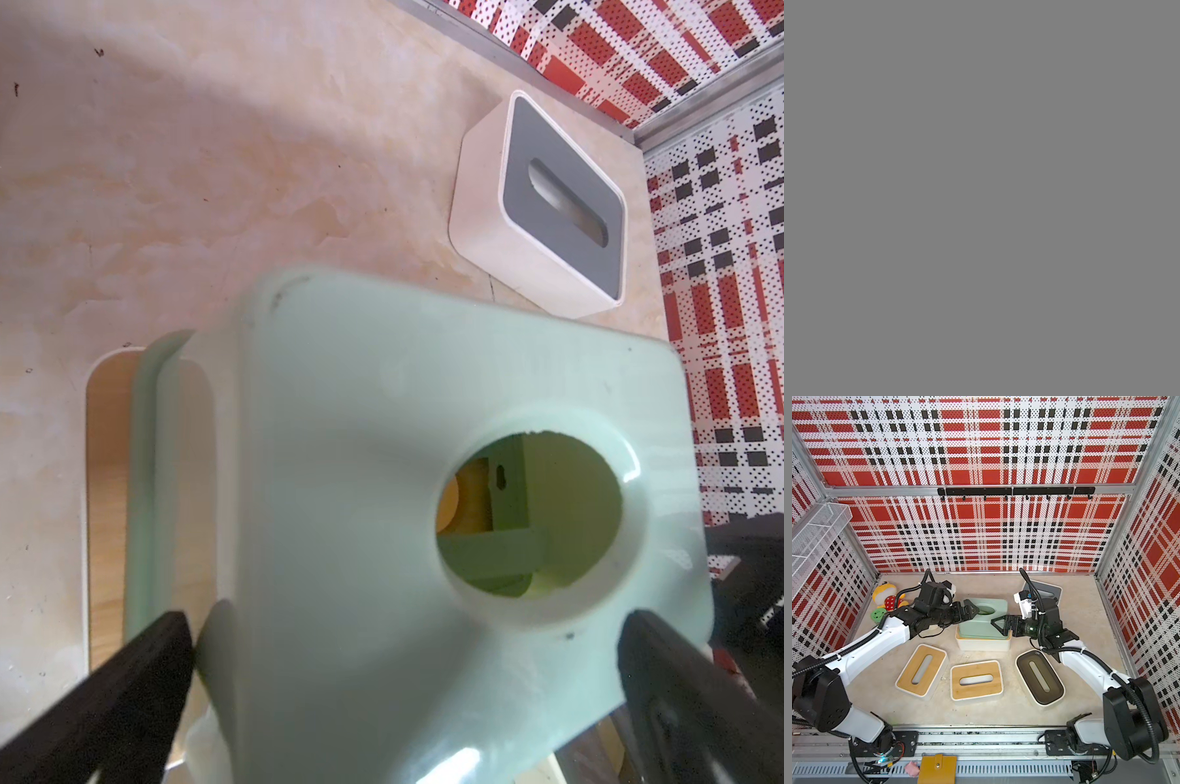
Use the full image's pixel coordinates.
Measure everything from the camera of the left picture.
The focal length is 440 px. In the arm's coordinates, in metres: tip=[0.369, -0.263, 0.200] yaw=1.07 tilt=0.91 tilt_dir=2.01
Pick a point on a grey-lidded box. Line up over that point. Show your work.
Grey-lidded box: pixel (560, 197)
Going straight down, the gripper lands at: (202, 552)
Error right in the image ≈ 0.253 m
Error up in the image ≈ 0.265 m
Image right, in the arm's axes = (cos(yaw), sin(yaw)) = (cos(1.07), sin(1.07)) = (0.480, 0.877)
Image up, in the arm's axes = (-sin(yaw), cos(yaw)) = (-0.877, 0.480)
Move = error right · image right + error up · image up = 0.253 · (0.480, 0.877) + 0.265 · (-0.877, 0.480) = (-0.111, 0.349) m
Goal = tip + move = (0.369, -0.263) + (-0.111, 0.349) = (0.258, 0.086) m
Distance to move = √((-0.111)² + 0.349²) = 0.366 m
Lined up to begin with (within 0.02 m)? 0.366 ≥ 0.02, so no
